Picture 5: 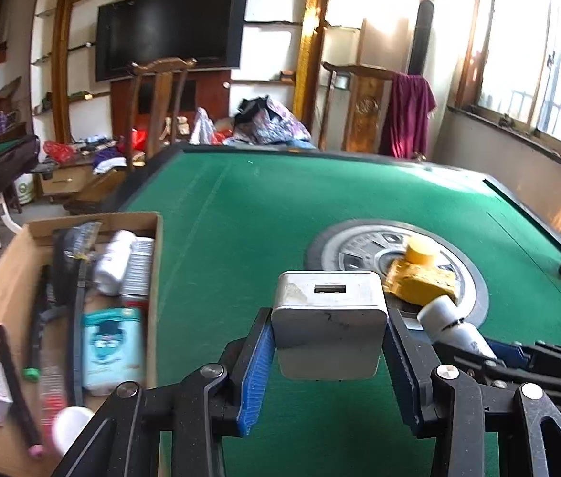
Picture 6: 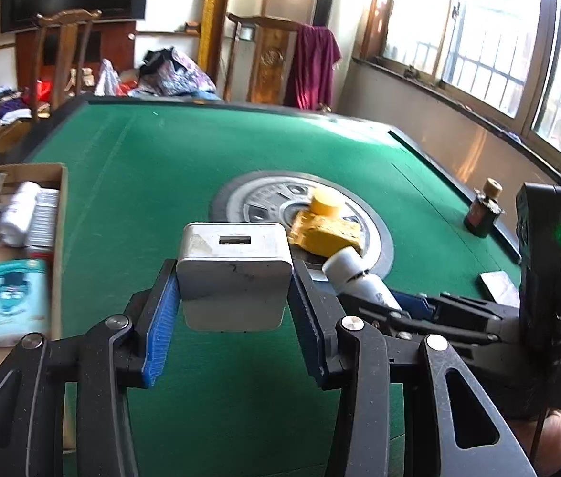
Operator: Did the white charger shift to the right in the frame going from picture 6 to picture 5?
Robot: yes
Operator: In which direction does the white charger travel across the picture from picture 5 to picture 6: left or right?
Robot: left
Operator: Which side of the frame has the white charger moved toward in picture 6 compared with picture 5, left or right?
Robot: left
